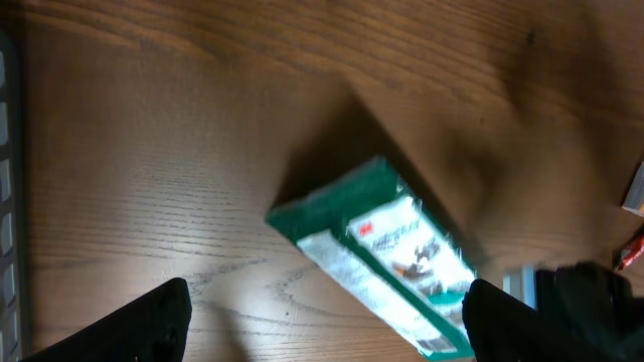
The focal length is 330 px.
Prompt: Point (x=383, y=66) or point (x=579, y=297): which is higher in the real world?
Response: point (x=579, y=297)

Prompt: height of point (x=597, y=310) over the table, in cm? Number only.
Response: 16.4

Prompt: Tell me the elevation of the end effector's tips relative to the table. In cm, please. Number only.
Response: 22.6

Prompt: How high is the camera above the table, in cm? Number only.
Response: 30.8

